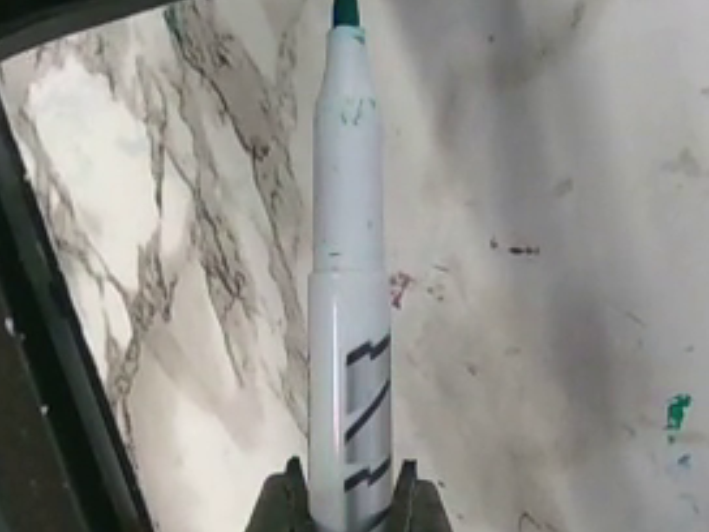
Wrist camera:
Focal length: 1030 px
What is the depth value of the spot at pixel [71, 298]?
Answer:
27.3 centimetres.
I want to know how far the spot at pixel [361, 295] is from the spot at pixel [277, 324].
Answer:
10.5 centimetres.
Depth reading at the spot at pixel [69, 246]?
Answer:
26.9 centimetres.
Given the spot at pixel [361, 295] and the spot at pixel [24, 457], return the one farther from the camera.
Answer:
The spot at pixel [24, 457].
For this image, is the camera closer to the spot at pixel [355, 50] or not, when compared with the spot at pixel [123, 139]? (Y/N)
Answer:
Y.
Please estimate how far the spot at pixel [24, 457] lies from the spot at pixel [123, 139].
Answer:
11.8 centimetres.
